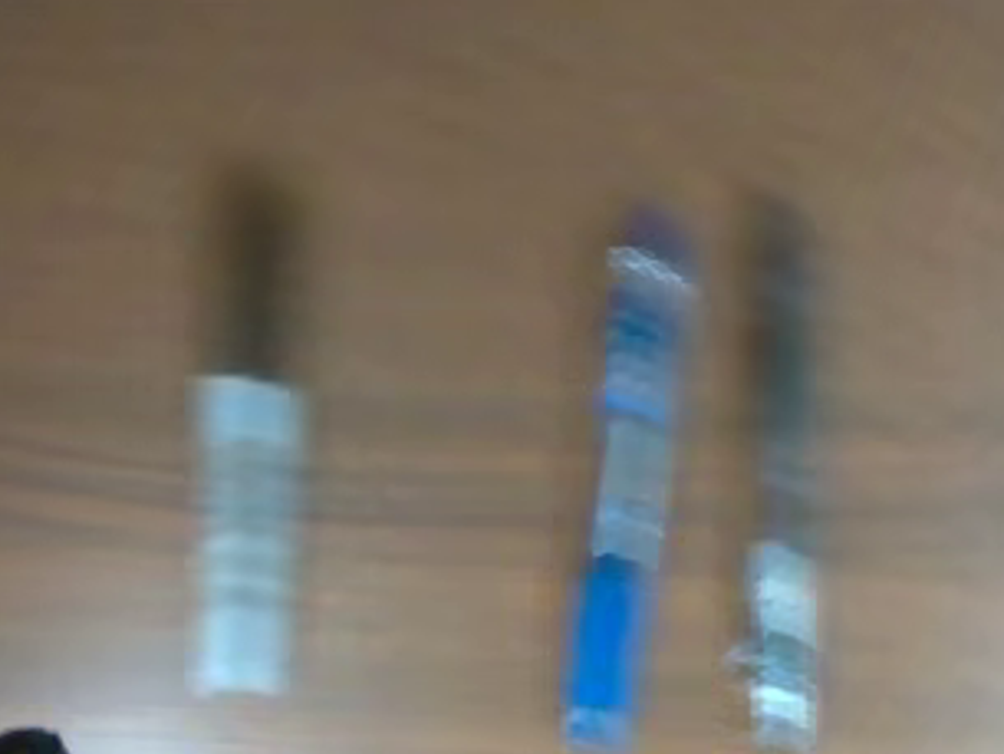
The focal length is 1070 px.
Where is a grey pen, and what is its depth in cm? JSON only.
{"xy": [778, 660], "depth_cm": 29.4}
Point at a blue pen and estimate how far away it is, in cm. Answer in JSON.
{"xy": [653, 268], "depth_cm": 28.2}
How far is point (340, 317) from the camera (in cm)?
29.0
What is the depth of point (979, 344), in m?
0.28
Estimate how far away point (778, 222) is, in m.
0.28
